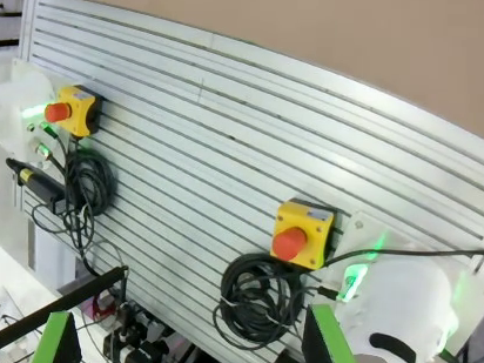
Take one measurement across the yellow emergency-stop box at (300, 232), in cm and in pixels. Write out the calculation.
Actual span ≈ 7.6 cm
Endpoints: (275, 226), (327, 240)
Apparent span = √((327 − 275)² + (240 − 226)²) = 54 px
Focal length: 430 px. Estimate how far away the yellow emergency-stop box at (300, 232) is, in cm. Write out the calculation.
Depth = focal length × actual span ÷ apparent span = 430 × 7.6 ÷ 54 = 60.5 cm
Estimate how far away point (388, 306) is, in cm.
45.2
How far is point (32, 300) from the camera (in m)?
1.048
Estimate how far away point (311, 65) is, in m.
0.549
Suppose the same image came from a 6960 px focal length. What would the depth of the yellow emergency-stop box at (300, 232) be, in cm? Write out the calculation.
Depth = focal length × actual span ÷ apparent span = 6960 × 7.6 ÷ 54 = 979.6 cm
